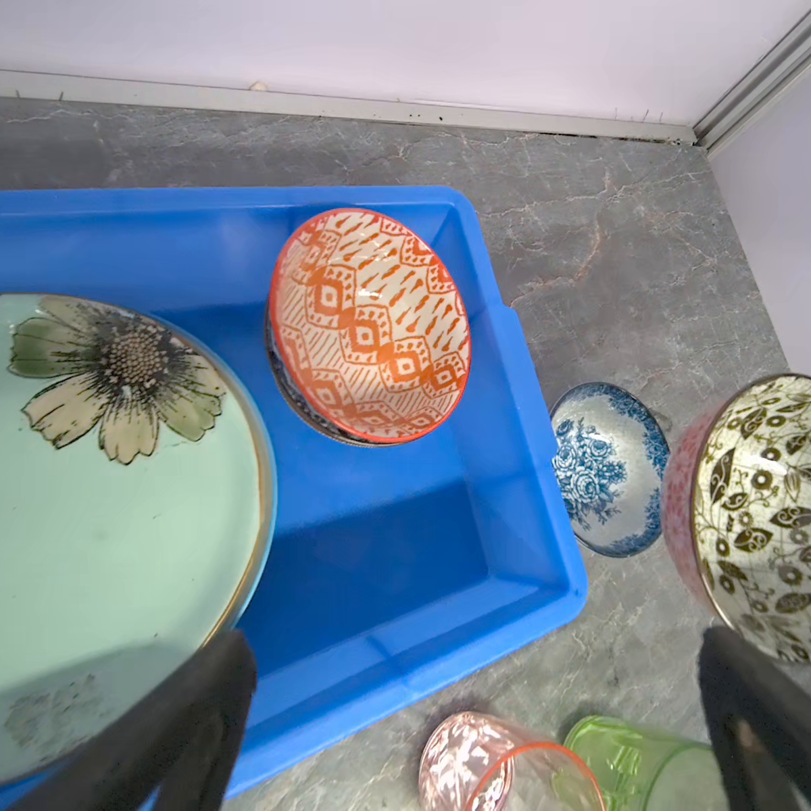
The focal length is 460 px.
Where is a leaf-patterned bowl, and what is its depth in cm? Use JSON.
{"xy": [789, 564], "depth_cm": 23.7}
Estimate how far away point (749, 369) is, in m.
0.502
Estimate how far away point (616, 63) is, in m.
0.475
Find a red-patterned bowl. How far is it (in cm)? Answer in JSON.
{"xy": [370, 336], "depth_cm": 29.0}
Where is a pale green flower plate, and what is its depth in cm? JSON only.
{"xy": [41, 460], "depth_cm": 22.2}
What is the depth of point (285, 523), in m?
0.284
